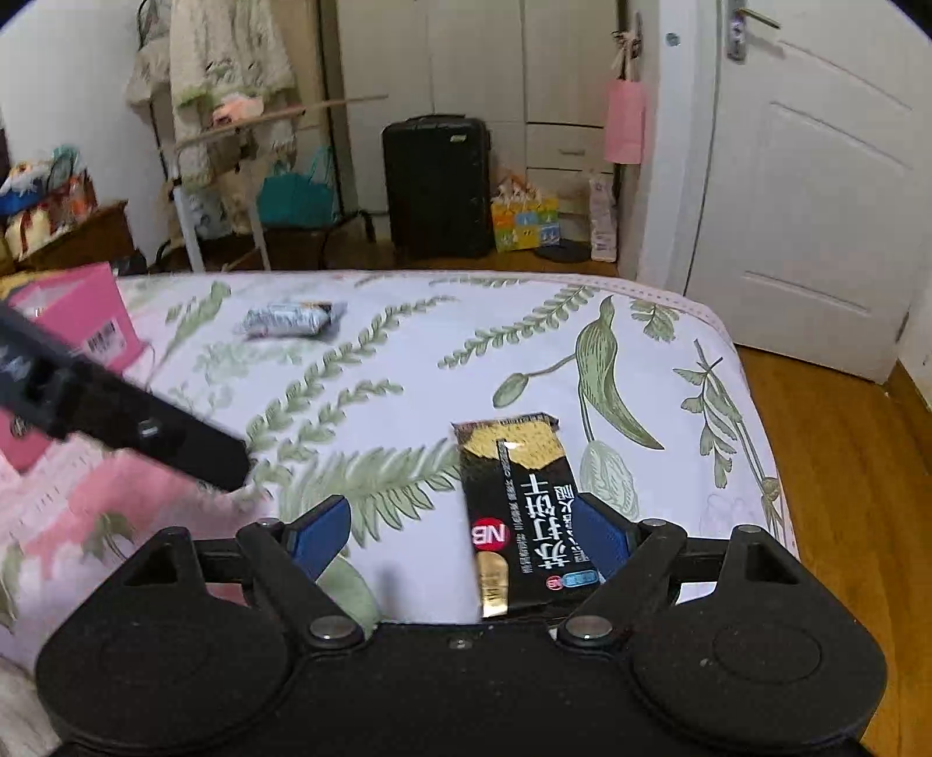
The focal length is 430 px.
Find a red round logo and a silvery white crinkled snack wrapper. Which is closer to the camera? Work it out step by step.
Red round logo: at (489, 535), depth: about 18.2 cm
Silvery white crinkled snack wrapper: at (289, 319), depth: about 34.5 cm
Comparison: 18.2 < 34.5
Closer to the camera: red round logo
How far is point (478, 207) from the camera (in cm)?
145.6
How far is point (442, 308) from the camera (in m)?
0.368
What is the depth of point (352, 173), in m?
1.608
